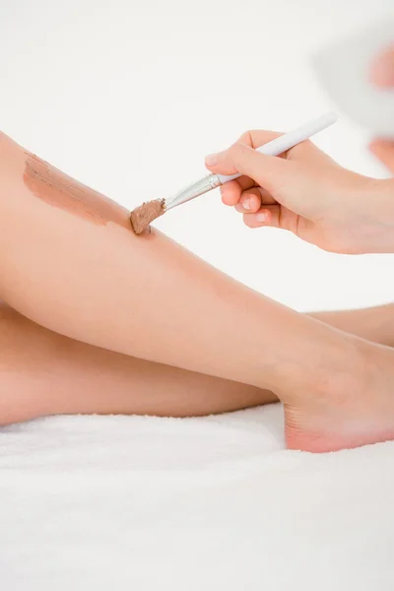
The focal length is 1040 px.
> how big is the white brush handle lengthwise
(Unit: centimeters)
9.5 cm
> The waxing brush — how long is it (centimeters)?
16.3 cm
